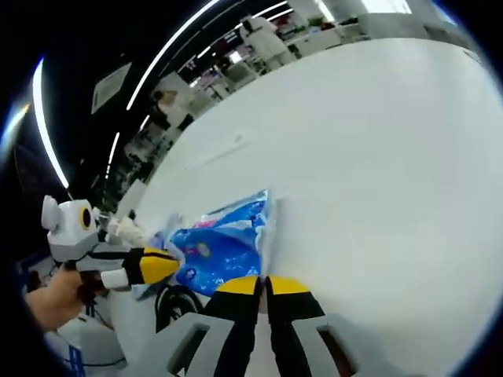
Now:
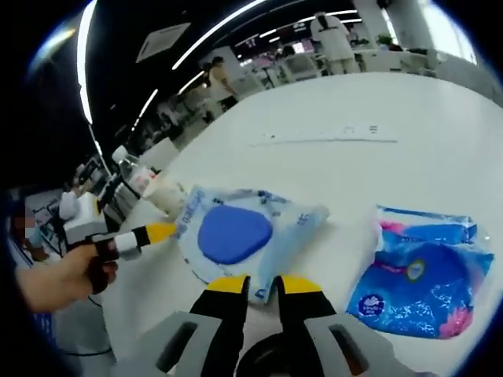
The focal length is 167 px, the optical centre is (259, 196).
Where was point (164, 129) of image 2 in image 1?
[136, 168]
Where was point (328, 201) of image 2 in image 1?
[198, 211]
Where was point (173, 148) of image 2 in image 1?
[145, 186]
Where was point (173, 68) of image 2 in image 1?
[127, 109]
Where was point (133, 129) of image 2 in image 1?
[106, 176]
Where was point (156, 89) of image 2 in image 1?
[118, 133]
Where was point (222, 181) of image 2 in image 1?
[161, 212]
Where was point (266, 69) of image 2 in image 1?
[212, 85]
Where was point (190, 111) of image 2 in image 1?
[155, 145]
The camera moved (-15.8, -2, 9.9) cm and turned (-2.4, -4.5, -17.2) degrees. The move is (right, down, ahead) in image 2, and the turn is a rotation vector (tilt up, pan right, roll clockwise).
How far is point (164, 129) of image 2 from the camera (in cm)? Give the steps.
Match in image 1: (136, 168)
Lens distortion: too large to triangulate
Depth ≈ 401.3 cm
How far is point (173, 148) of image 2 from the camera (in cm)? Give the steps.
Match in image 1: (145, 186)
Lens distortion: too large to triangulate
Depth ≈ 176.5 cm
